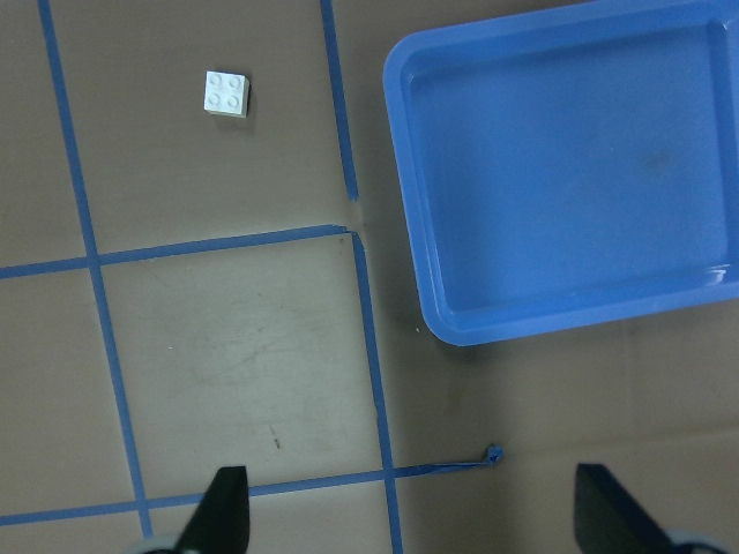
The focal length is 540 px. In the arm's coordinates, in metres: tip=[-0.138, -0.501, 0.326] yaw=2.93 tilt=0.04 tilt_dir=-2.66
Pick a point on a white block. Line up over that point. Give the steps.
White block: pixel (226, 89)
Where the gripper would land: (378, 308)
Gap right in the image ≈ -0.126 m
Gap up in the image ≈ 0.193 m
Image right, in the arm's axes = (cos(yaw), sin(yaw)) = (cos(2.93), sin(2.93)) = (-0.978, 0.210)
Image up, in the arm's axes = (-sin(yaw), cos(yaw)) = (-0.210, -0.978)
Move = gap right × image right + gap up × image up = -0.126 × (-0.978, 0.210) + 0.193 × (-0.210, -0.978) = (0.083, -0.215) m
Target = tip + move = (-0.138, -0.501) + (0.083, -0.215) = (-0.055, -0.716) m
Distance to move = √(0.083² + (-0.215)²) = 0.230 m
Lined up before moving (within 0.02 m)? 0.230 ≥ 0.02, so no
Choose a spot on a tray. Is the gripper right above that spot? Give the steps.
Tray: pixel (566, 135)
Where the gripper would land: (378, 308)
Gap right in the image ≈ 0.169 m
Gap up in the image ≈ 0.154 m
Image right, in the arm's axes = (cos(yaw), sin(yaw)) = (cos(2.93), sin(2.93)) = (-0.978, 0.210)
Image up, in the arm's axes = (-sin(yaw), cos(yaw)) = (-0.210, -0.978)
Move = gap right × image right + gap up × image up = 0.169 × (-0.978, 0.210) + 0.154 × (-0.210, -0.978) = (-0.198, -0.115) m
Target = tip + move = (-0.138, -0.501) + (-0.198, -0.115) = (-0.336, -0.616) m
Distance to move = √((-0.198)² + (-0.115)²) = 0.229 m
Lined up (within 0.02 m)? 0.229 ≥ 0.02, so no
